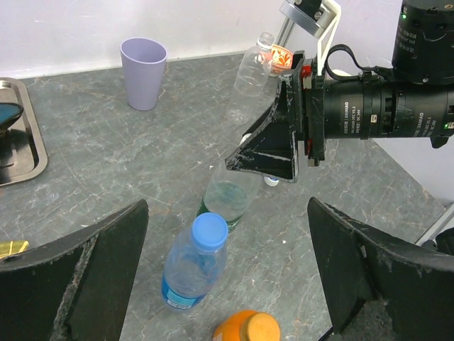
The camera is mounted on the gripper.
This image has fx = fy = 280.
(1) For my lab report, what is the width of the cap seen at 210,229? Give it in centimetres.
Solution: 3.1 cm
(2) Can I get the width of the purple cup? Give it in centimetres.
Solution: 7.4 cm
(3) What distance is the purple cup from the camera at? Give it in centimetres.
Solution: 56.4 cm
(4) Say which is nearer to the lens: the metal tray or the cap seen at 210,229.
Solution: the cap
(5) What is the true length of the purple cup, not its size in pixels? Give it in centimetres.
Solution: 14.4 cm
